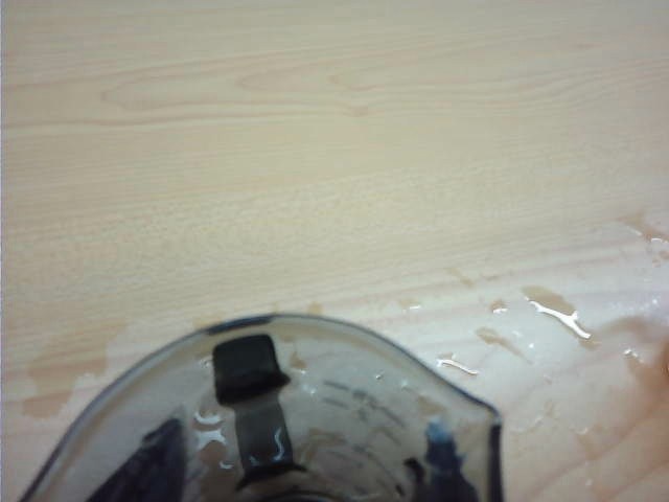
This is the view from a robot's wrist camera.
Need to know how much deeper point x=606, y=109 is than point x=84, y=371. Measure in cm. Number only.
11.4
